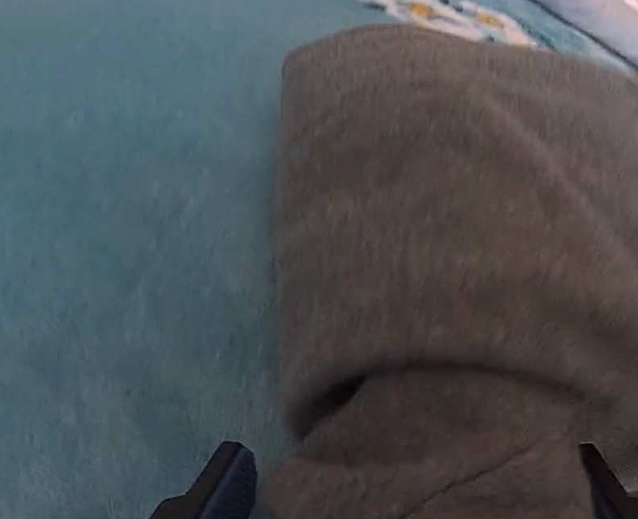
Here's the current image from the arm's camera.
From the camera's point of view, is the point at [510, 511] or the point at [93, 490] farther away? point at [93, 490]
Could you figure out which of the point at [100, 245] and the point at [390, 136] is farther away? point at [100, 245]
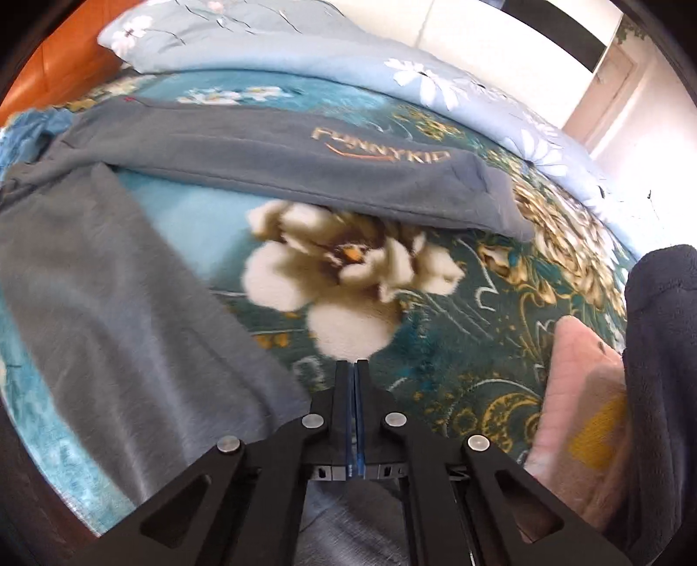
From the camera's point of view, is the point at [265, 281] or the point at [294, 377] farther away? point at [265, 281]
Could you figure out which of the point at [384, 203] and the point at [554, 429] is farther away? point at [384, 203]
